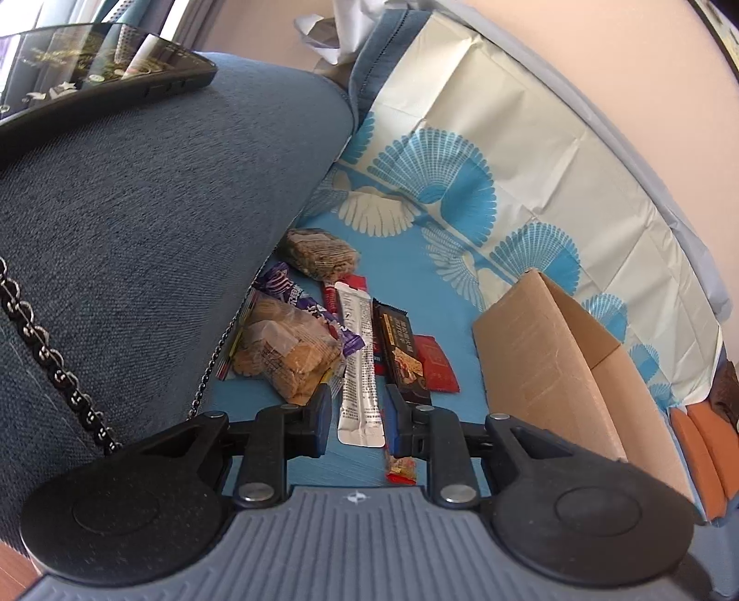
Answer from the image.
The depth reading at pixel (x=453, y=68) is 50.3cm.
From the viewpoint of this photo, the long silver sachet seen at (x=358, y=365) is 29.2cm away.
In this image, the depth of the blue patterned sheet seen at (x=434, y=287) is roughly 51.8cm.
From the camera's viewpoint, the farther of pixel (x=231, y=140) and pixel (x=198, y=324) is pixel (x=231, y=140).
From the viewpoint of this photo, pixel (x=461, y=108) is 53.2cm away.
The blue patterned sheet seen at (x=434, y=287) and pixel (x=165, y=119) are 46.2cm apart.
